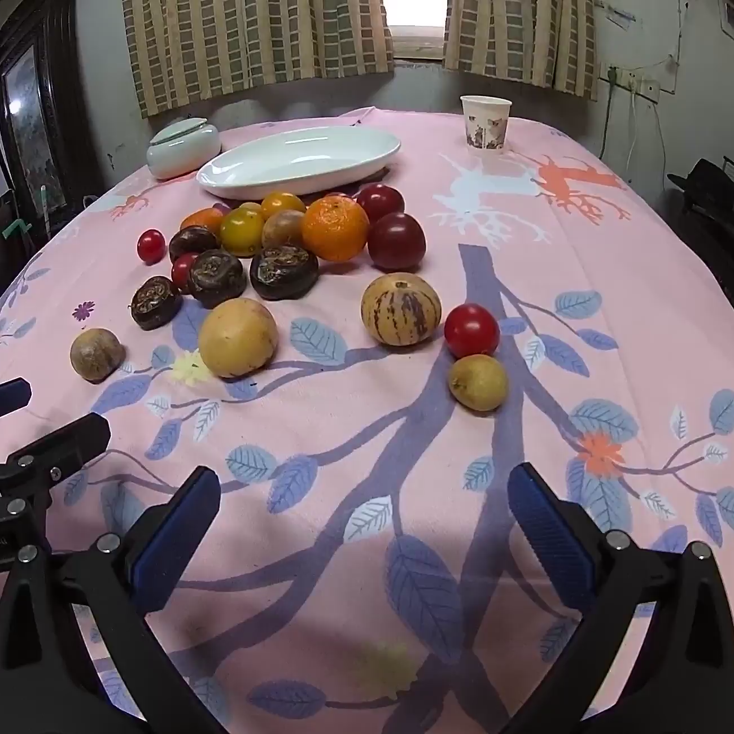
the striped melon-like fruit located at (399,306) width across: 4.1 centimeters
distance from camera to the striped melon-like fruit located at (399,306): 16.7 centimeters
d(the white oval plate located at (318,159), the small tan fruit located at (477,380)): 40.0 centimeters
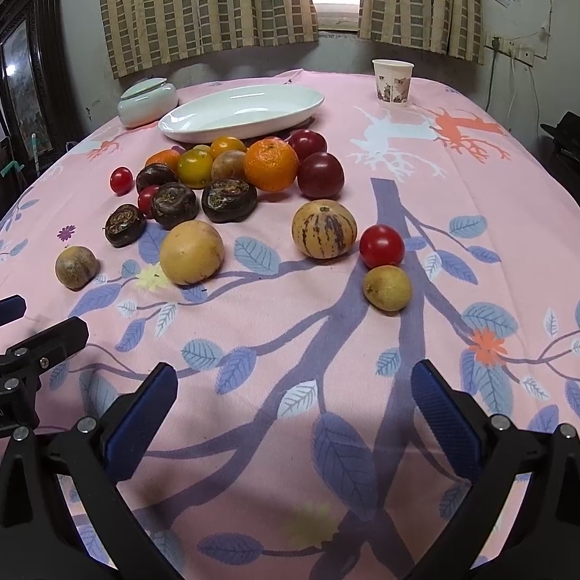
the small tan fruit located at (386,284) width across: 2.7 centimeters
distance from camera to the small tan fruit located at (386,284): 14.8 centimeters
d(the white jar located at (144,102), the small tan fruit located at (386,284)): 57.9 centimeters
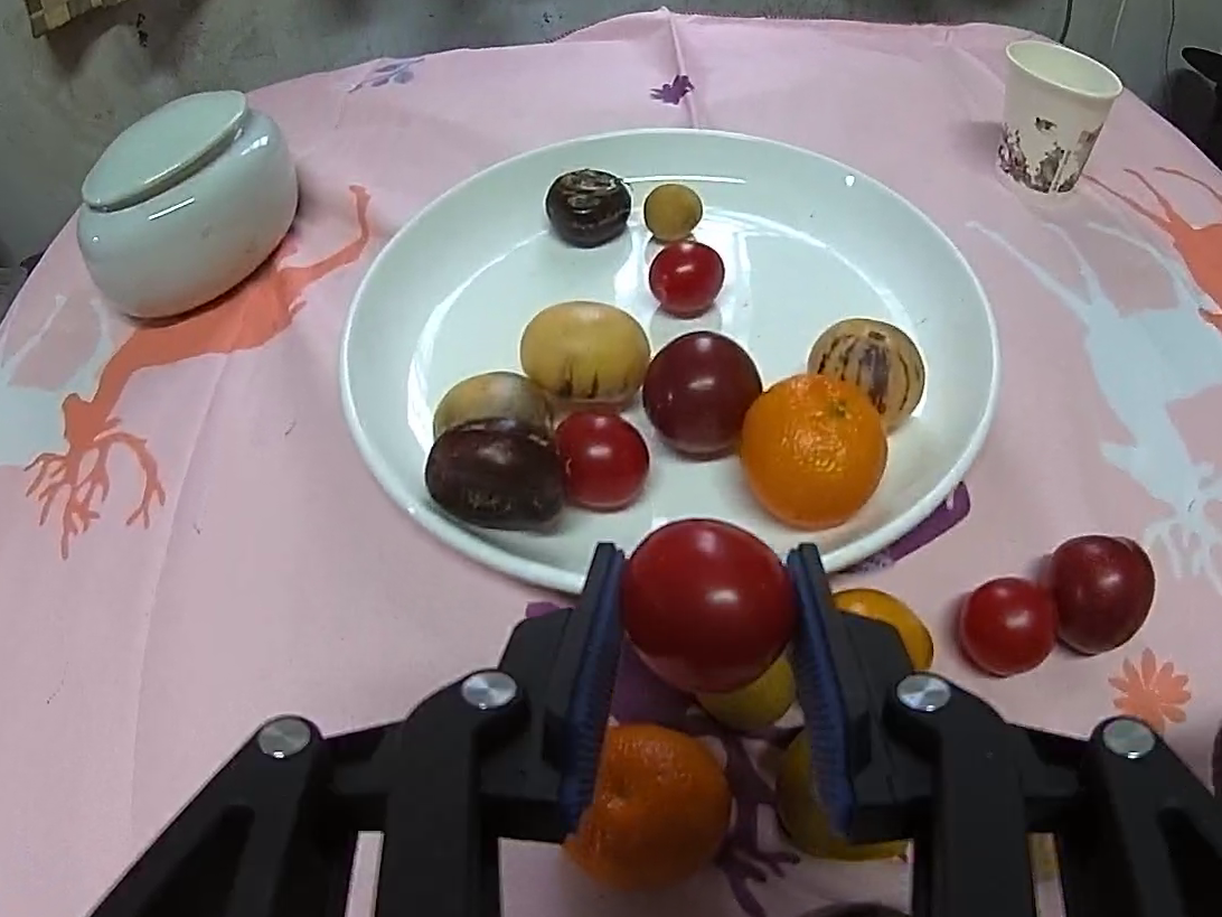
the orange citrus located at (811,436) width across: 4.6 centimeters
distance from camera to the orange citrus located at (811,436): 20.1 centimeters
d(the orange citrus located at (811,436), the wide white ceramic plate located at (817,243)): 15.0 centimeters
